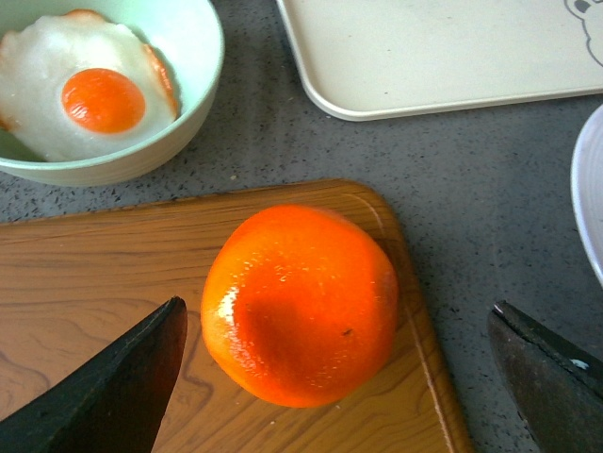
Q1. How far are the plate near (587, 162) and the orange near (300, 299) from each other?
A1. 7.8 in

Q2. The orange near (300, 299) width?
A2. 2.6 in

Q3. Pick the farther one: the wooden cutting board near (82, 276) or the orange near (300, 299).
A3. the wooden cutting board

